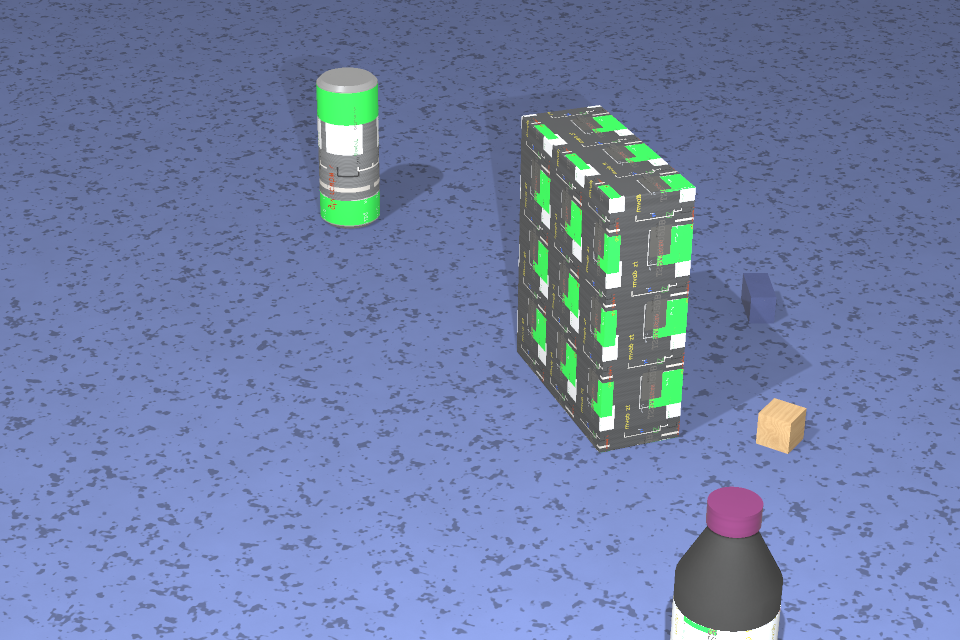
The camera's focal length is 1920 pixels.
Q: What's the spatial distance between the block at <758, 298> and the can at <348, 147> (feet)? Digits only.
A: 1.2
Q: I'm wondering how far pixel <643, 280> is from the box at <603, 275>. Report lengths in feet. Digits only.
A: 0.1
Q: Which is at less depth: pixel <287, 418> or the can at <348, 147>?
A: pixel <287, 418>
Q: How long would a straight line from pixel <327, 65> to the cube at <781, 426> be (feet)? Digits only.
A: 2.8
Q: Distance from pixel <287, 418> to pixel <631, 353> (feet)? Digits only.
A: 0.9
